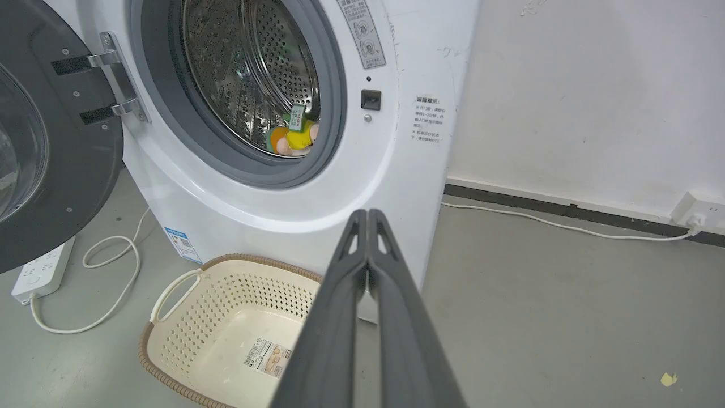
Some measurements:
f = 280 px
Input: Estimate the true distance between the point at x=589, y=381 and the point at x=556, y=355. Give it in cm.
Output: Straight line: 6.5cm.
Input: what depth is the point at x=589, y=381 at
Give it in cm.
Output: Roughly 50.1cm from the viewpoint.
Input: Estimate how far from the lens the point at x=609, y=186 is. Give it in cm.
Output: 75.4cm or so.
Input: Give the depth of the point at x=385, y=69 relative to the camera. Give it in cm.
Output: Around 29.1cm.
